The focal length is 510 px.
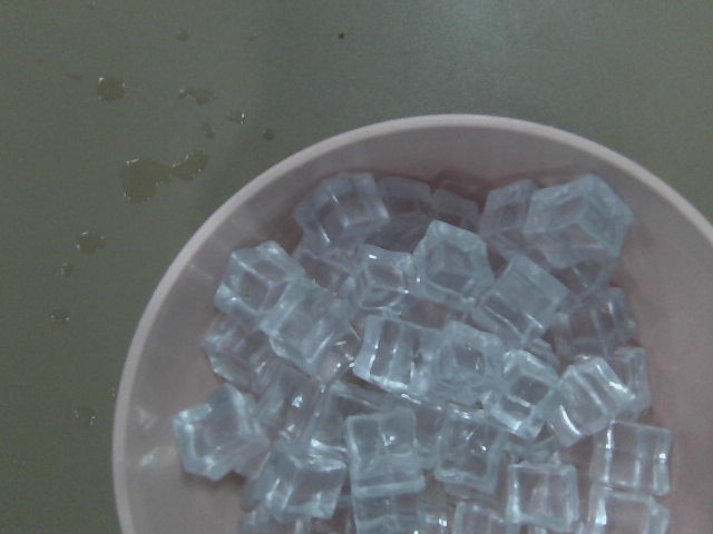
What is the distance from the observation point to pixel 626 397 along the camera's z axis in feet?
0.615

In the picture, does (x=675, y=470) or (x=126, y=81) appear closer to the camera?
(x=675, y=470)

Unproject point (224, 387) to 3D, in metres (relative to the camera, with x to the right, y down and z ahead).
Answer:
(-0.047, 0.043, 0.181)

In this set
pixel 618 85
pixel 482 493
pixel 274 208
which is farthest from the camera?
pixel 618 85

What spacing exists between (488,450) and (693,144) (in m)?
0.176

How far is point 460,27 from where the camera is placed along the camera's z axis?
0.242 metres

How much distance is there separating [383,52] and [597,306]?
14.8 centimetres

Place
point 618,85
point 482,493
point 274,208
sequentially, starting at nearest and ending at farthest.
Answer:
point 274,208 < point 482,493 < point 618,85

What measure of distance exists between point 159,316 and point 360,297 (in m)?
0.069

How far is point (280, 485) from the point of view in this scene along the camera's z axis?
0.182 meters

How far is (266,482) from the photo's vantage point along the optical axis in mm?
185

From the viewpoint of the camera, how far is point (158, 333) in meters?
0.155

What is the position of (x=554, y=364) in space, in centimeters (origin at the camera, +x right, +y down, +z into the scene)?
(7.3, 3.7, 19.2)

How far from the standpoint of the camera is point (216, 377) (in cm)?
19.0

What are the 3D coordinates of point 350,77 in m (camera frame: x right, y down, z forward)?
(-0.004, -0.089, 0.243)

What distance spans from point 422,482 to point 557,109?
178mm

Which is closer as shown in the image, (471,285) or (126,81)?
(471,285)

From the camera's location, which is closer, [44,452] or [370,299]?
[370,299]

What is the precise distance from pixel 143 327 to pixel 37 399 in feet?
0.477

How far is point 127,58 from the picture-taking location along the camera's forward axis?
0.802 feet

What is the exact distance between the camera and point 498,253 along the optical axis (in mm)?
184

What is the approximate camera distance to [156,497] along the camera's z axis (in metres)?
0.164

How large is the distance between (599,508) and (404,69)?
0.660 ft
